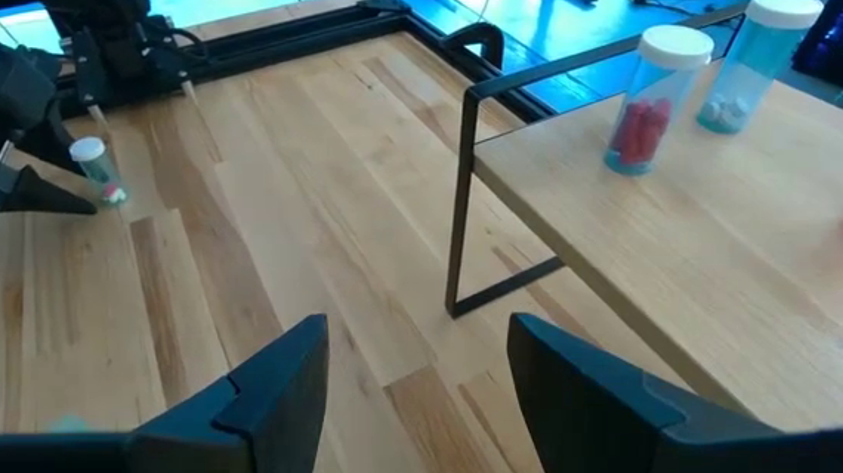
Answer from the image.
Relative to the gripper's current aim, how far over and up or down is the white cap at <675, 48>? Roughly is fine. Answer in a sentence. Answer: The end effector points straight at the white cap at <675, 48> after shifting 11 cm to the right and 7 cm up.
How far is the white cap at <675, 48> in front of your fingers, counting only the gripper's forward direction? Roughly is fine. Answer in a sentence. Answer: Moving straight along its axis, the tool tip reaches the level of the white cap at <675, 48> after 11 cm.
